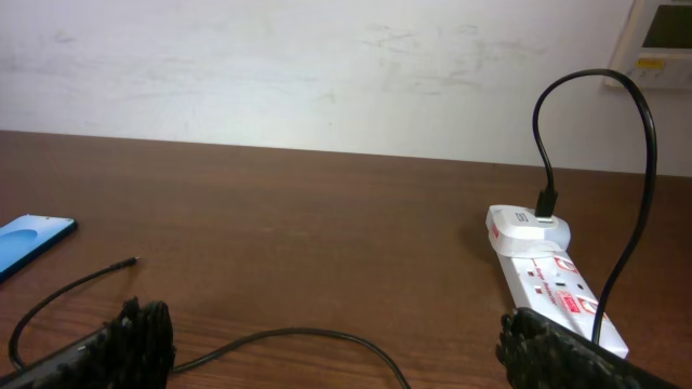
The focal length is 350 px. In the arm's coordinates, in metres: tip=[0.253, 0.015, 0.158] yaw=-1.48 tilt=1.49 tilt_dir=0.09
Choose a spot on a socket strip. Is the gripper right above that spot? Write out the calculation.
Socket strip: pixel (546, 282)
Going straight down, the gripper lands: below the picture
Error right in the picture ≈ 0.186 m
Error up in the picture ≈ 0.173 m
Picture right, in the arm's axes = (cos(yaw), sin(yaw)) = (cos(-1.48), sin(-1.48)) = (0.091, -0.996)
Picture up, in the arm's axes = (-sin(yaw), cos(yaw)) = (0.996, 0.091)
Move = error right × picture right + error up × picture up = 0.186 × (0.091, -0.996) + 0.173 × (0.996, 0.091) = (0.189, -0.170) m
Target = tip + move = (0.253, 0.015) + (0.189, -0.170) = (0.442, -0.155) m
Distance to move = √(0.189² + (-0.170)²) = 0.254 m
Lined up (within 0.02 m)? 0.254 ≥ 0.02, so no
